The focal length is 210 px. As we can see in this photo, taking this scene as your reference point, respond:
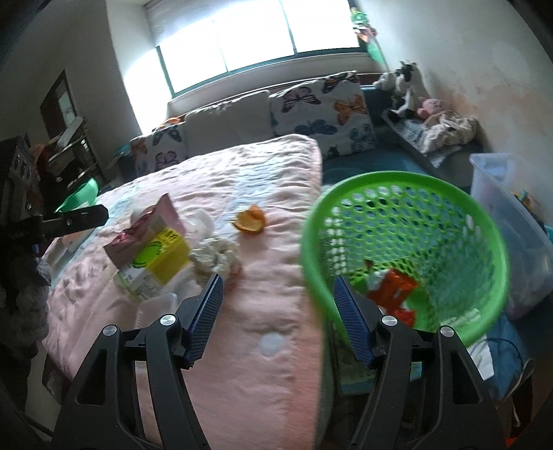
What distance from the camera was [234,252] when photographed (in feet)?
0.743

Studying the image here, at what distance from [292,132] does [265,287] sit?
42.14 inches

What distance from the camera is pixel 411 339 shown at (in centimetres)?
6.0

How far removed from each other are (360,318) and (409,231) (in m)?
0.320

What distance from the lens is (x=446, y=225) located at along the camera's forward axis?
0.860ft

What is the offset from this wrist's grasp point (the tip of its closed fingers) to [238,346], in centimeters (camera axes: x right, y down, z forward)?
(-3.6, 7.3, 3.5)

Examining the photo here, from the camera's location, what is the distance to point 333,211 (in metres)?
0.285

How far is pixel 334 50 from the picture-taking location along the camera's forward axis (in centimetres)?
147.5

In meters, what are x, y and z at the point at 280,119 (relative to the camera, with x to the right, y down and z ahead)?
(0.014, -0.584, 1.102)

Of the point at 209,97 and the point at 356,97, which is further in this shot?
the point at 209,97

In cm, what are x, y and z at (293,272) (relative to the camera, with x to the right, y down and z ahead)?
(1.5, 5.0, 21.2)

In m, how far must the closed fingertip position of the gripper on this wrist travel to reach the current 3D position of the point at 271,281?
0.087

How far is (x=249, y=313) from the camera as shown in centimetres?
18.8

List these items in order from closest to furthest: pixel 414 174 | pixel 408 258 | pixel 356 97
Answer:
pixel 414 174, pixel 408 258, pixel 356 97

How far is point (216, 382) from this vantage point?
0.455 ft

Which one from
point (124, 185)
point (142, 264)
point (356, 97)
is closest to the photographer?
point (142, 264)

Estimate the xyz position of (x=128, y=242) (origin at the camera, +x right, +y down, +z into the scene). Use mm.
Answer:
(-199, 25, 230)

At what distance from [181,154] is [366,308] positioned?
145.0 cm

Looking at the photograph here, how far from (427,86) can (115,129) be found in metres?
2.377

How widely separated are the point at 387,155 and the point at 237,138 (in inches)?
33.46

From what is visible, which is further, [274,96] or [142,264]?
[274,96]

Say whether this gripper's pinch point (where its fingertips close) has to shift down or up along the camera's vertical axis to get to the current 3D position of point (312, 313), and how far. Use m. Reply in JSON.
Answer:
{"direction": "down", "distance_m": 0.043}

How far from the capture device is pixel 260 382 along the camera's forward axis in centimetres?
13.5

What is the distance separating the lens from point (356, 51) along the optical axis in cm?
144.2

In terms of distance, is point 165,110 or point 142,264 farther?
point 165,110

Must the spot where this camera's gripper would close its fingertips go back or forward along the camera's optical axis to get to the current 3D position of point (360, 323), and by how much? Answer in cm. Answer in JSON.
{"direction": "back", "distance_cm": 5.2}

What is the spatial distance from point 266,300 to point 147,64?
2.398m
